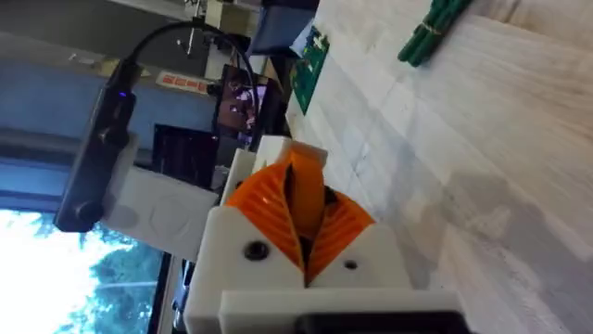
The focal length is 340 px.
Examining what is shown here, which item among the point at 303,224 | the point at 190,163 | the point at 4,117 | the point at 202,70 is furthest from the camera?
the point at 202,70

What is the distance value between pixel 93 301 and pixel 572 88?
3.943m

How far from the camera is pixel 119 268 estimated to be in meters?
3.340

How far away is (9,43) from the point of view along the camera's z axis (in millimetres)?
2738

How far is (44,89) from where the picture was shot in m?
2.705

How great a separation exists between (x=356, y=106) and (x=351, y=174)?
106 mm

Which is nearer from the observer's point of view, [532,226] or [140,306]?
[532,226]

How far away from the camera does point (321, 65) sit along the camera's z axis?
0.706 meters

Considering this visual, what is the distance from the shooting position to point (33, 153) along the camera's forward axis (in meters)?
2.633

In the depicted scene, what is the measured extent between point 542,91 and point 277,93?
4.243 ft

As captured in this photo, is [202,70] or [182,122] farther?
[202,70]

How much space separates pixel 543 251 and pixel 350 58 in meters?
0.423

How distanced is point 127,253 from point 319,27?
339.9 cm

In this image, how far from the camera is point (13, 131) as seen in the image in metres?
2.605

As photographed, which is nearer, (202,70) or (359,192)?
(359,192)

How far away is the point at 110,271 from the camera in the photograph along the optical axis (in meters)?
3.307

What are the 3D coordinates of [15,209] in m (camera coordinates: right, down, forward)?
(-2.475, 0.411, 2.935)

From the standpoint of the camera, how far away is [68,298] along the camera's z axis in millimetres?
3152

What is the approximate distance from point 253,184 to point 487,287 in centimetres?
19.3

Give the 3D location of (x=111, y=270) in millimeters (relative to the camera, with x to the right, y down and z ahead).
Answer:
(-1848, 1063, 3312)

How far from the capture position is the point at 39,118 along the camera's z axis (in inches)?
105.18

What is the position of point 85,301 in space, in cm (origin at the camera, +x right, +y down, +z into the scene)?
(-203.2, 131.8, 319.9)

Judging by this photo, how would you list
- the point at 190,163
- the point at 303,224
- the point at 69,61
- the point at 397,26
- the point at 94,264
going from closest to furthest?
1. the point at 303,224
2. the point at 397,26
3. the point at 190,163
4. the point at 69,61
5. the point at 94,264
